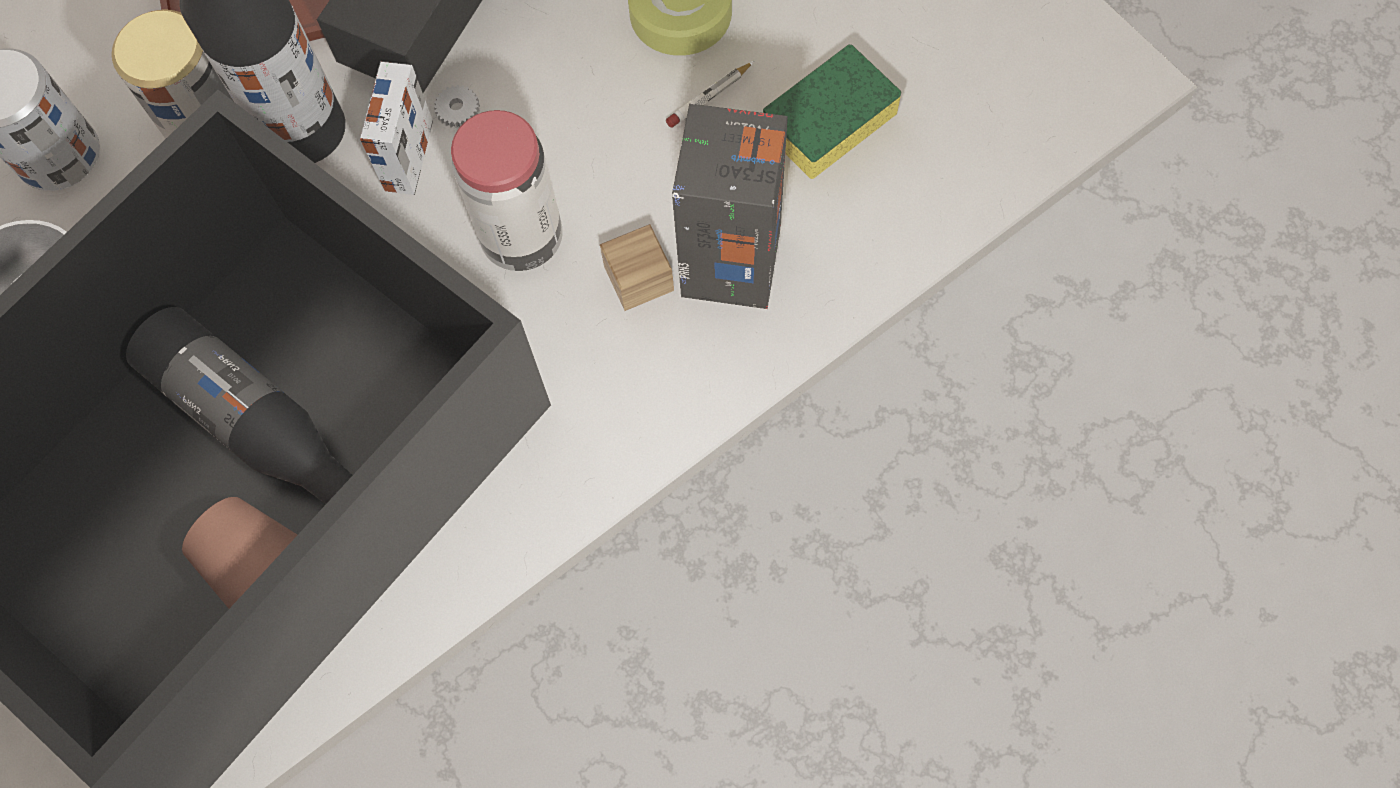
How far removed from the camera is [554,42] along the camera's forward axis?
1.25 metres

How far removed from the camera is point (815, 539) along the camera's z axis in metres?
1.78

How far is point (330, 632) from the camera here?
1.03 metres

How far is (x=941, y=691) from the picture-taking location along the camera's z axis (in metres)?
1.71

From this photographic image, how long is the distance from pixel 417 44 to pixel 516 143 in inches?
8.04

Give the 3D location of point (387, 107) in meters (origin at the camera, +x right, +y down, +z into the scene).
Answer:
(-0.251, -0.230, 1.128)

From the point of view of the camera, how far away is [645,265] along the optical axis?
1.12 m

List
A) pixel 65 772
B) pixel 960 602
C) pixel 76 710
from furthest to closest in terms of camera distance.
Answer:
pixel 960 602, pixel 65 772, pixel 76 710

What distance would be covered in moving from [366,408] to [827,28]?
0.52 m

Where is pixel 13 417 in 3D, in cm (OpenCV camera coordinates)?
(-51.6, 1.8, 105.7)

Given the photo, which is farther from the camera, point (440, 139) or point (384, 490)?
point (440, 139)

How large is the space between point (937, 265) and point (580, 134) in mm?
326

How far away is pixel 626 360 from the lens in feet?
3.74

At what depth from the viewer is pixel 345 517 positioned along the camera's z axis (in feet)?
3.05

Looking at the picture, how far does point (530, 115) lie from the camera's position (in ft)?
4.01

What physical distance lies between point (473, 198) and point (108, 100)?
0.41 m

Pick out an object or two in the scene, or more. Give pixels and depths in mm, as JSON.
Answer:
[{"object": "can", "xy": [42, 126], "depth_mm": 1131}, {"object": "jar", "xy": [507, 189], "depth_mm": 1043}]

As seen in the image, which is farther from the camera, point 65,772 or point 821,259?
point 821,259
